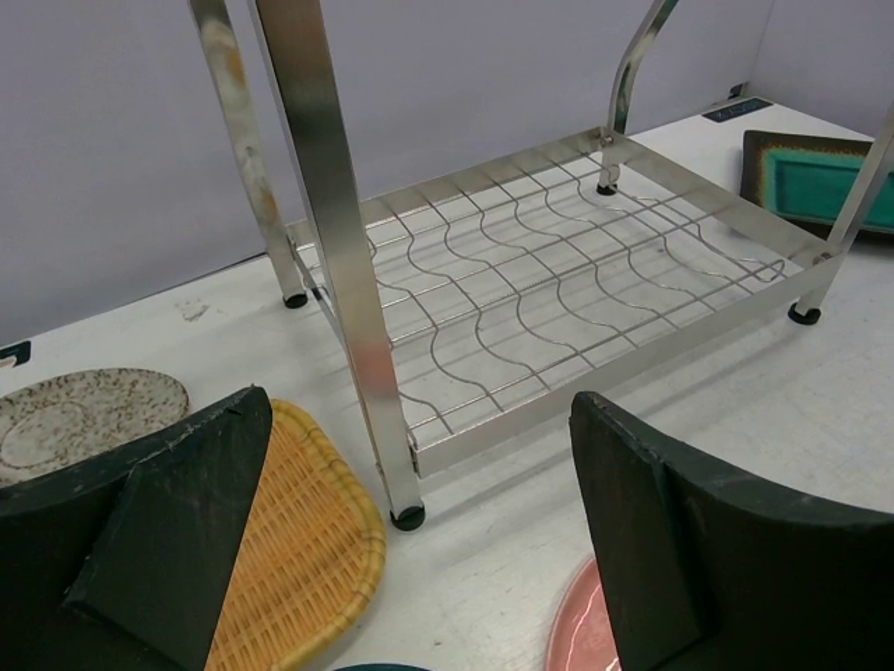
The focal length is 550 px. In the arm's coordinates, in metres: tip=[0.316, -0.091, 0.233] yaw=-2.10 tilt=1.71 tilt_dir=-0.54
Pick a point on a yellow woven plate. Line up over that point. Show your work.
Yellow woven plate: pixel (305, 579)
Going straight down, the gripper lands at: (457, 670)
Offset right in the picture ≈ -0.089 m
Offset up in the picture ≈ 0.044 m
Picture right, in the arm's axes = (cos(yaw), sin(yaw)) = (cos(-2.10), sin(-2.10)) = (-0.505, -0.863)
Picture up, in the arm's axes = (-sin(yaw), cos(yaw)) = (0.863, -0.505)
Move = offset right × picture right + offset up × picture up = -0.089 × (-0.505, -0.863) + 0.044 × (0.863, -0.505) = (0.083, 0.055) m
Target = tip + move = (0.316, -0.091) + (0.083, 0.055) = (0.399, -0.036) m
Distance to move = √(0.083² + 0.055²) = 0.100 m
Lined up to begin with (within 0.02 m)? 0.100 ≥ 0.02, so no
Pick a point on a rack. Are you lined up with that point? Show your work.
Rack: pixel (528, 278)
Going straight down, the gripper lands at: (457, 670)
Offset right in the picture ≈ 0.079 m
Offset up in the picture ≈ 0.340 m
Picture right, in the arm's axes = (cos(yaw), sin(yaw)) = (cos(-2.10), sin(-2.10)) = (-0.505, -0.863)
Picture up, in the arm's axes = (-sin(yaw), cos(yaw)) = (0.863, -0.505)
Move = offset right × picture right + offset up × picture up = 0.079 × (-0.505, -0.863) + 0.340 × (0.863, -0.505) = (0.254, -0.240) m
Target = tip + move = (0.316, -0.091) + (0.254, -0.240) = (0.570, -0.331) m
Distance to move = √(0.254² + (-0.240)²) = 0.349 m
Lined up (within 0.02 m)? 0.349 ≥ 0.02, so no
